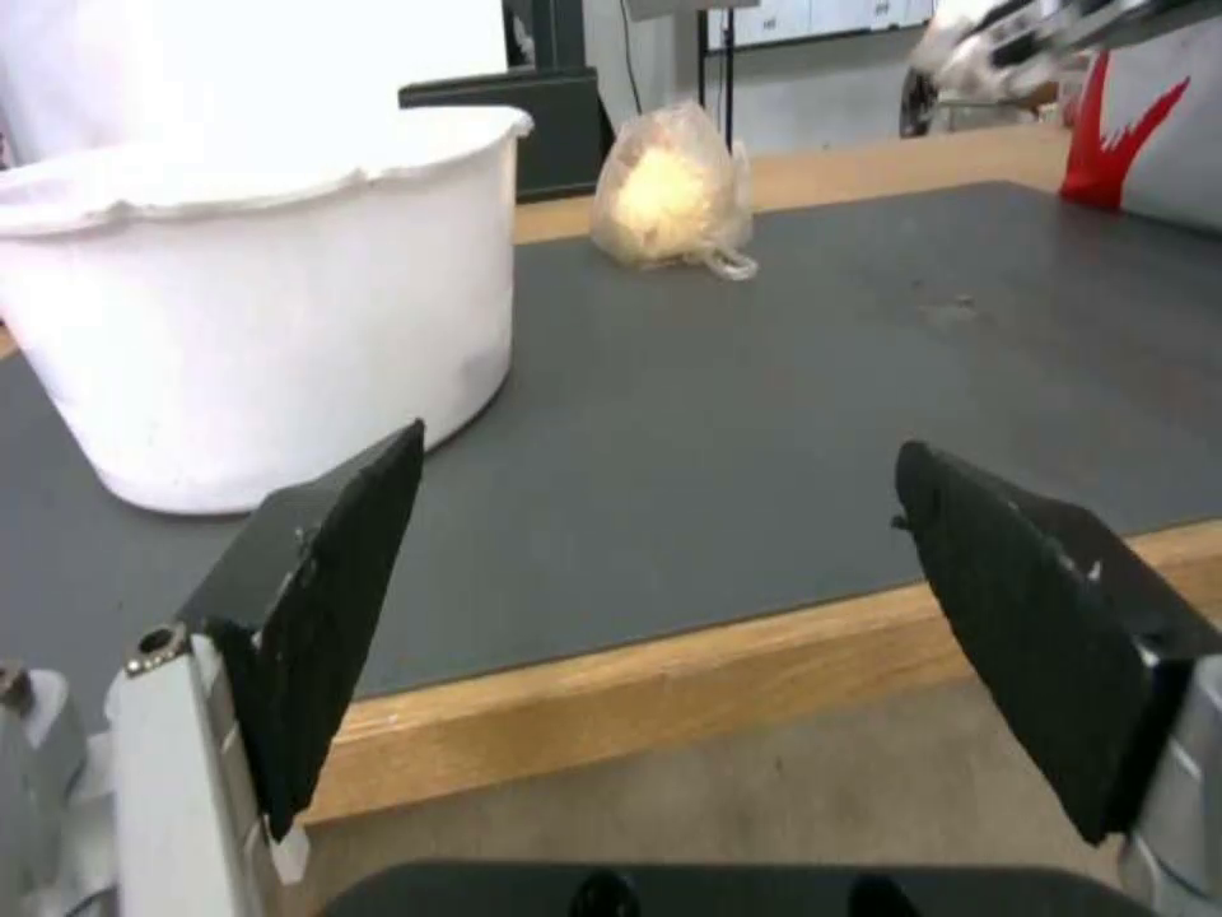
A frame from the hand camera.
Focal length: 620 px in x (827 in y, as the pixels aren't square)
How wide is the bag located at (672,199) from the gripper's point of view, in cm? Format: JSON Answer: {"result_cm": 10.5}
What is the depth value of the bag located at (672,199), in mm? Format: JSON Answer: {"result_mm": 410}
